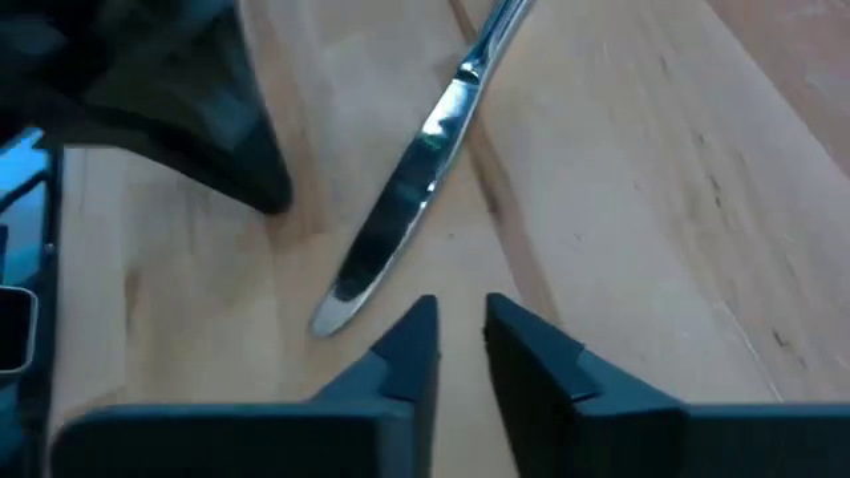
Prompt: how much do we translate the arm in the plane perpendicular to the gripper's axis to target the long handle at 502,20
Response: Right 0.018m; up 0.076m

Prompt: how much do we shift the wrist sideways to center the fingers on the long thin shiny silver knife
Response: Left 0.012m

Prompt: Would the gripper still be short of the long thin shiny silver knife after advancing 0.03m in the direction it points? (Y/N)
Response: Y

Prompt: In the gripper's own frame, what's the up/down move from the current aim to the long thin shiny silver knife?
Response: Up 0.025m

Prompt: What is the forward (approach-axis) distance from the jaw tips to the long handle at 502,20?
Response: Around 0.081m

